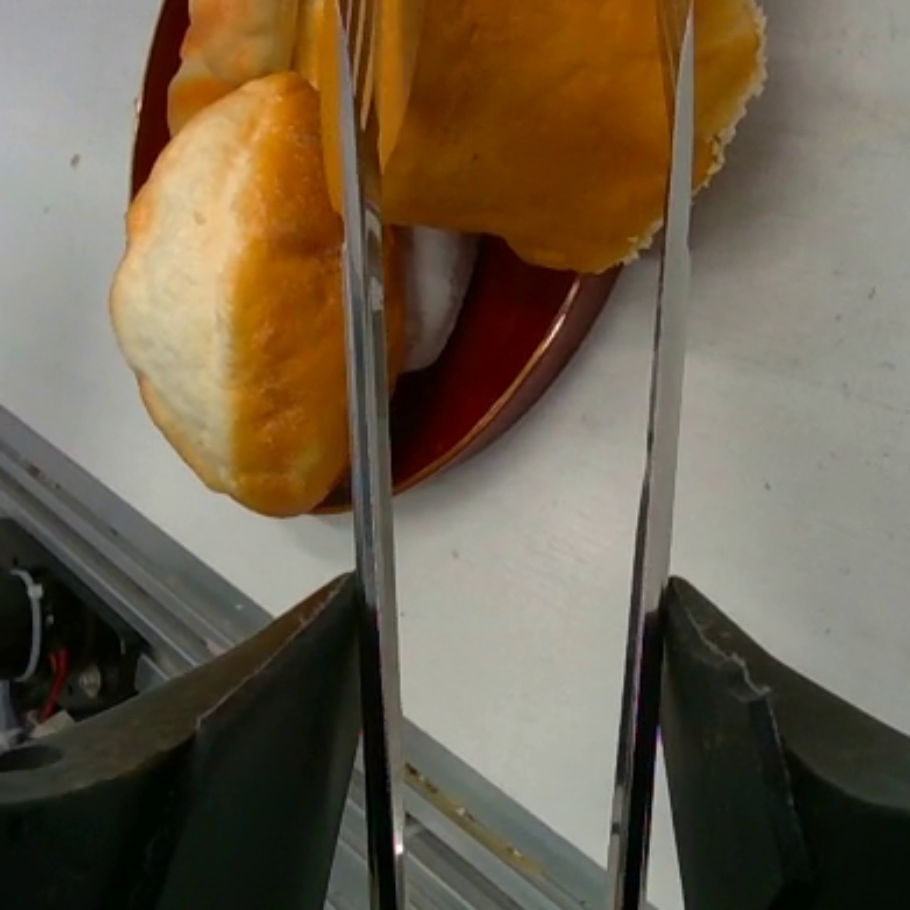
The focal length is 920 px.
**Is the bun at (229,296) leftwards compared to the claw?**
Yes.

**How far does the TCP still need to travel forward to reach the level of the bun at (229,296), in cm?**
12.9 centimetres.

